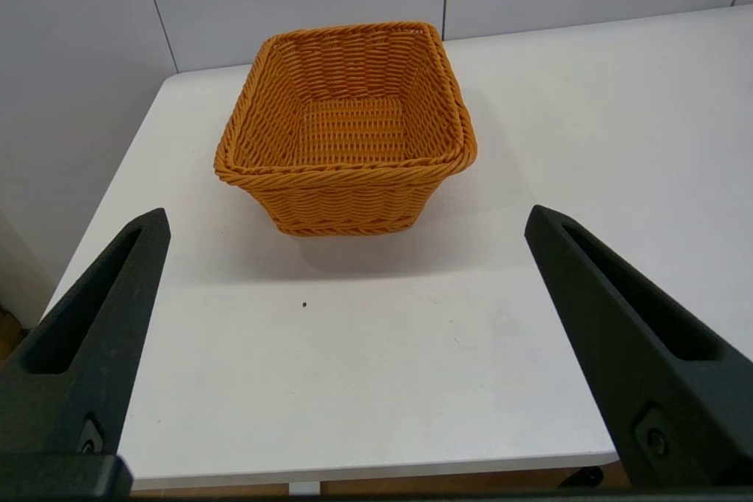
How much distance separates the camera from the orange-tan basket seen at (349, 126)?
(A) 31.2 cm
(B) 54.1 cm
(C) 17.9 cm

B

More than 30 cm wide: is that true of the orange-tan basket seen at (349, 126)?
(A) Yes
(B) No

B

